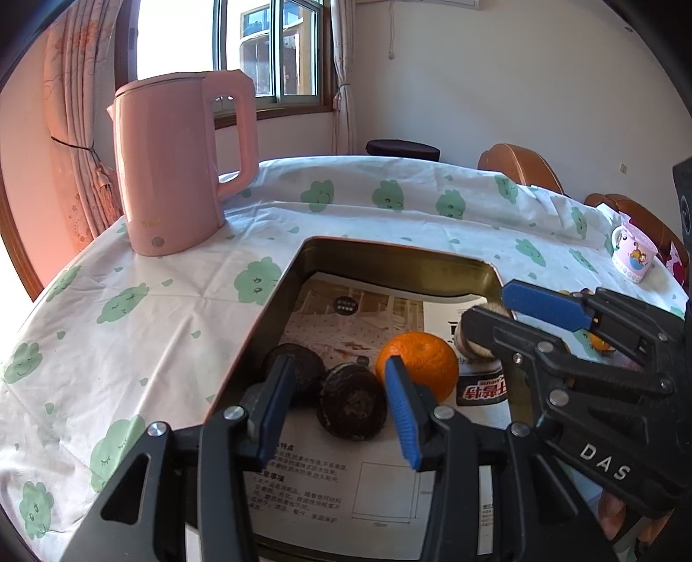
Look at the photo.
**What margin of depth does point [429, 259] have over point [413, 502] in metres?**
Approximately 0.093 m.

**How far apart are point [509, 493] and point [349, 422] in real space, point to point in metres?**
Approximately 0.084 m.

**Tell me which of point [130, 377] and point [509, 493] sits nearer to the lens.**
Point [509, 493].

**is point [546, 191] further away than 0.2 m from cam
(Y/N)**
Y.

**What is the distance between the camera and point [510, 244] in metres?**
Approximately 0.300 m.

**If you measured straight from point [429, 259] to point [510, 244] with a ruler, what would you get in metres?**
Approximately 0.201 m.

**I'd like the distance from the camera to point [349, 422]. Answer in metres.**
Approximately 0.116 m.

